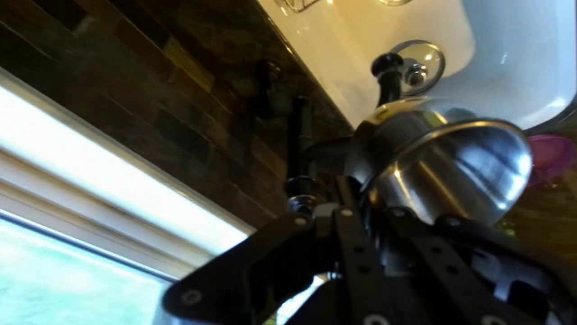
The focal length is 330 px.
Input: How far back from the lens is the spot at column 247, row 24?
Output: 52.2 centimeters
Input: What's the camera's distance to the spot at column 506, row 62?
Output: 75.3 centimeters
Input: the depth at the spot at column 159, row 262?
Output: 53.9 centimeters
Input: Which one is more in the foreground, the spot at column 185, row 43 or the spot at column 523, row 18?
Output: The spot at column 185, row 43
Input: the camera and the spot at column 259, row 159 less than 40 centimeters apart?
Output: No
